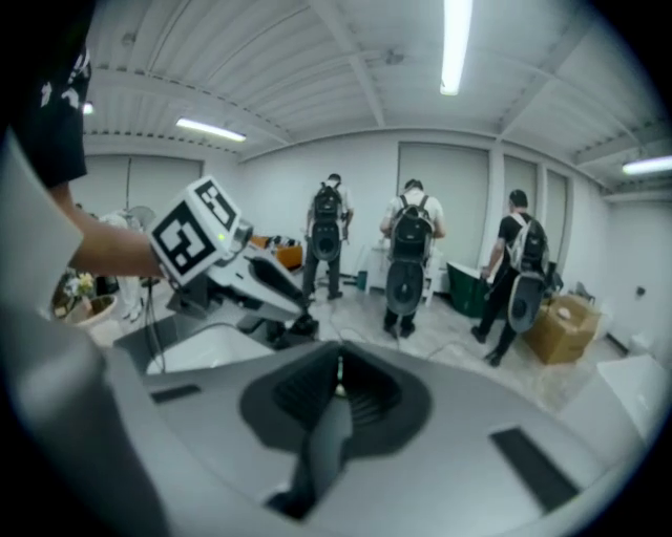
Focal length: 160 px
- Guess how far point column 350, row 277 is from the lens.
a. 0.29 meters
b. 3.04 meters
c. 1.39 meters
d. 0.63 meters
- b. 3.04 meters
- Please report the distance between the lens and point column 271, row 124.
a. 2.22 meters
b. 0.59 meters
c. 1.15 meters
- a. 2.22 meters
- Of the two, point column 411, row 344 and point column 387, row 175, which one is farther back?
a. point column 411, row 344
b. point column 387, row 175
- b. point column 387, row 175
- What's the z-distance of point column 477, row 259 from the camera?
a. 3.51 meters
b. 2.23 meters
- b. 2.23 meters
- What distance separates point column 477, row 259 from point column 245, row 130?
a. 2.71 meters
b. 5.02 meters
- b. 5.02 meters
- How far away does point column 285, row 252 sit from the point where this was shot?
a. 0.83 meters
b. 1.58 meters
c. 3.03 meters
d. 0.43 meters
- c. 3.03 meters
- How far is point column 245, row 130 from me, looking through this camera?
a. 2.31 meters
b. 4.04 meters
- a. 2.31 meters
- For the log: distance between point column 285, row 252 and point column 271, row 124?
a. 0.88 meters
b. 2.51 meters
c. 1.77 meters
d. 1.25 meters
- b. 2.51 meters
